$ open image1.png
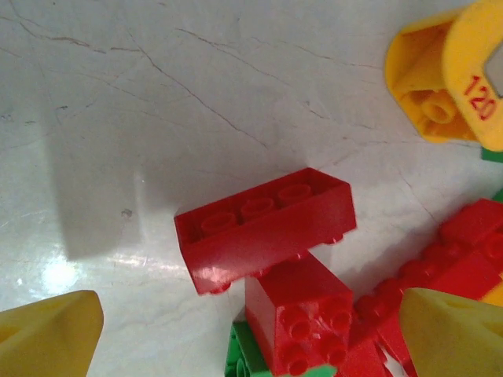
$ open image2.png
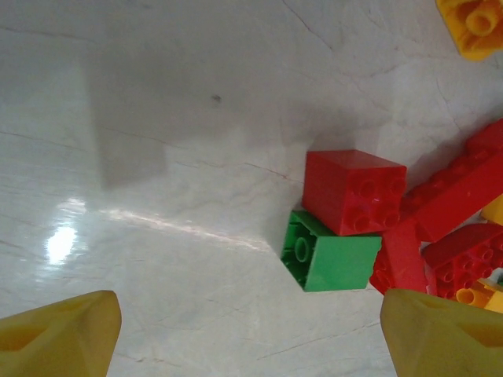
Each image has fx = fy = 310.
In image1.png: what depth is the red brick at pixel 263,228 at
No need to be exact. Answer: About 11 centimetres from the camera.
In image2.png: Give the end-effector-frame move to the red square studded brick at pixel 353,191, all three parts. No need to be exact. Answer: You'd move 5 centimetres right, 1 centimetre up and 5 centimetres forward.
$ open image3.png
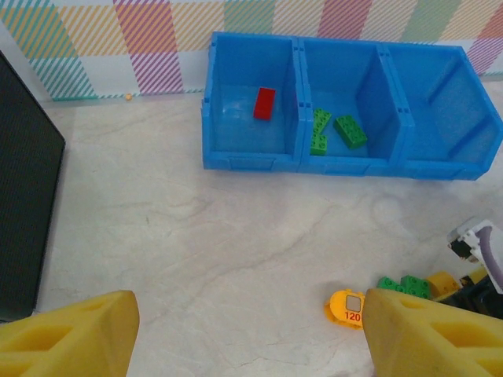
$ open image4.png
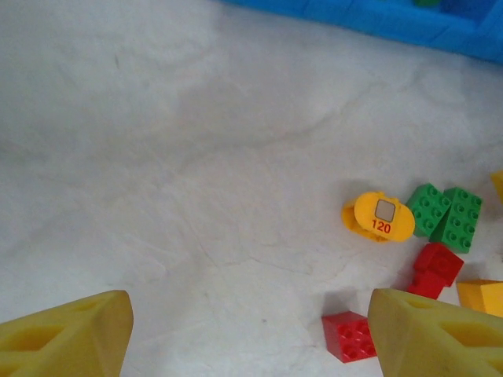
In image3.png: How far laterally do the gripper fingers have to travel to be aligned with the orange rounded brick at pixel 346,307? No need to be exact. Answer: It's 13 centimetres right.
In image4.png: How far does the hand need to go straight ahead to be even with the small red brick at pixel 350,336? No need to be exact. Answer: Roughly 11 centimetres ahead of the tips.
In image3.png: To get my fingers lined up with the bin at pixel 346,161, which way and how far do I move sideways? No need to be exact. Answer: 16 centimetres right or so.
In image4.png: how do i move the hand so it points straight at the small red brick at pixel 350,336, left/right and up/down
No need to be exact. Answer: Approximately 9 centimetres right and 16 centimetres down.
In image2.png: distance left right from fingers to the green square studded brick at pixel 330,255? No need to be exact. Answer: Something like 4 centimetres right.
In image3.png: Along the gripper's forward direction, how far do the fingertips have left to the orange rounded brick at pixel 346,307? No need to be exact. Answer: That'd be 22 centimetres.
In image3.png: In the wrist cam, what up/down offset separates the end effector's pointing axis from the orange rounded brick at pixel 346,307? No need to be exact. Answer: Just 24 centimetres down.
